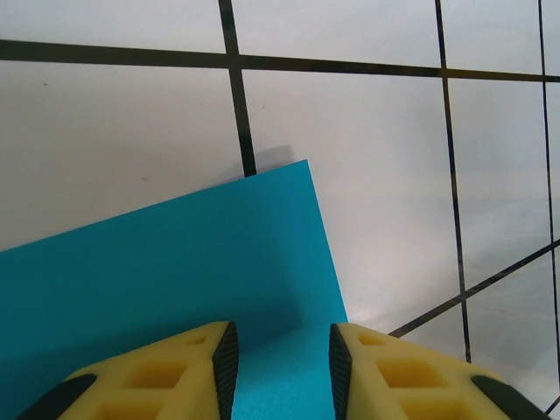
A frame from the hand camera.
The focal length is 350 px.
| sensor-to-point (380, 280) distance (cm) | 12.8 |
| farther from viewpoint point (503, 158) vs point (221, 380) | point (503, 158) |
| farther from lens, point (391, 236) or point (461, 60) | point (461, 60) |
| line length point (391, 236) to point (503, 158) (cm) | 9.3 |
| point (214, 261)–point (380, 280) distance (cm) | 6.6 |
